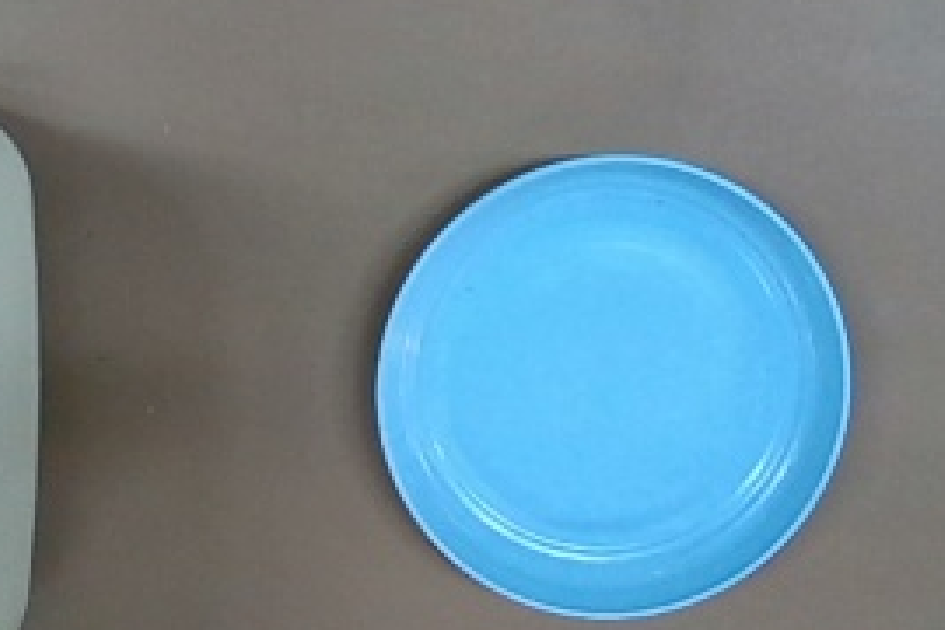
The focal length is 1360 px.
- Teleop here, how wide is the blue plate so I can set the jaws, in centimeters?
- 19.7 centimetres
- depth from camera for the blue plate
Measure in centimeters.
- 58.0 centimetres
